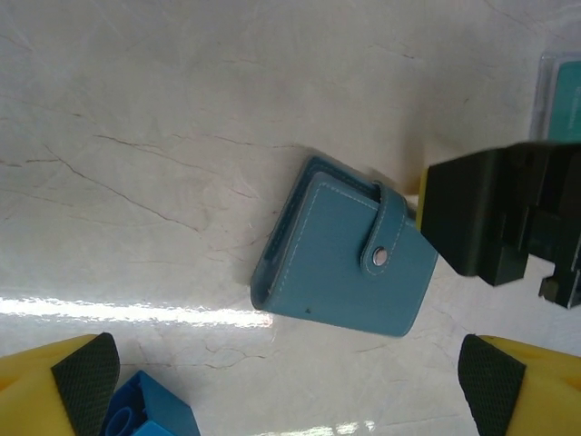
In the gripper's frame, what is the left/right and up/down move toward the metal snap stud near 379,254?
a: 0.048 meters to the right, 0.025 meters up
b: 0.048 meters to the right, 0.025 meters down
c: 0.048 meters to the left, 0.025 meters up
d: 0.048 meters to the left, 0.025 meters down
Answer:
b: 0.048 meters to the right, 0.025 meters down
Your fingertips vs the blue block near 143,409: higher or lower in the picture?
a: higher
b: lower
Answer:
a: higher
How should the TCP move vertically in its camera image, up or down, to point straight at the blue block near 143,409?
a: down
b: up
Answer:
a: down
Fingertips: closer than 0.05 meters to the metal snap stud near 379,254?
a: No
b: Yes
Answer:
a: No
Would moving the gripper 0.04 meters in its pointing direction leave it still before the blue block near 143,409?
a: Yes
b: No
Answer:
b: No
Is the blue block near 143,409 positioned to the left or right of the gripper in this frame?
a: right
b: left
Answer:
b: left
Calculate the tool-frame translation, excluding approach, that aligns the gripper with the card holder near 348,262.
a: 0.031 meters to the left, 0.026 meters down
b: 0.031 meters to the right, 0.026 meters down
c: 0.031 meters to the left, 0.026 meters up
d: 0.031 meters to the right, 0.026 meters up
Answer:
b: 0.031 meters to the right, 0.026 meters down
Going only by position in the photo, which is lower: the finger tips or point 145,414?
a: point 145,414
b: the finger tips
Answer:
a: point 145,414
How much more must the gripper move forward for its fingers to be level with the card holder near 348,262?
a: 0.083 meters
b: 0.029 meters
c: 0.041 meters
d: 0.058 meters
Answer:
a: 0.083 meters
